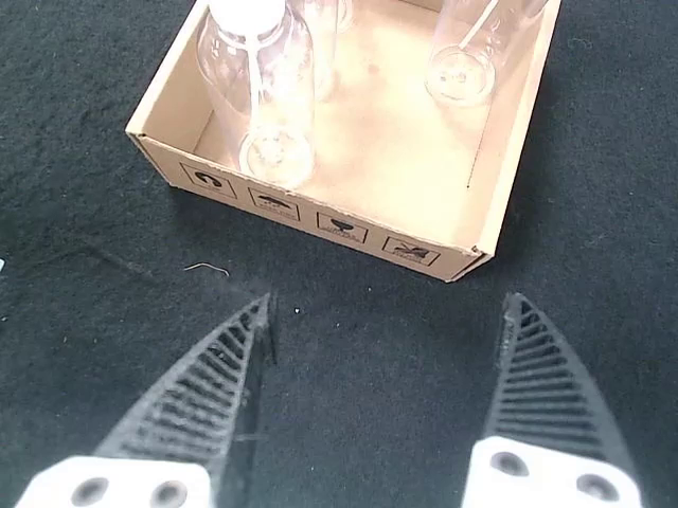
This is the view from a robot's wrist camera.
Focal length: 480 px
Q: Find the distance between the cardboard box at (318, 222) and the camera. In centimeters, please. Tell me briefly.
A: The estimated depth of the cardboard box at (318, 222) from the camera is 22 cm.
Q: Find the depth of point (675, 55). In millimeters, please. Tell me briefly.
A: The distance from the camera to point (675, 55) is 281 mm.
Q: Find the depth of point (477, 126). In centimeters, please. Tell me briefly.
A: Point (477, 126) has a depth from the camera of 26 cm.
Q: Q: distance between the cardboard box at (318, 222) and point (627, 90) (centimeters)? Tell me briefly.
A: Point (627, 90) lies at a distance from the cardboard box at (318, 222) of about 20 cm.
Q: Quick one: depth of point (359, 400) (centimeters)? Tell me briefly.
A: The camera is separated from point (359, 400) by 22 cm.
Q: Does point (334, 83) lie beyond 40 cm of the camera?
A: No
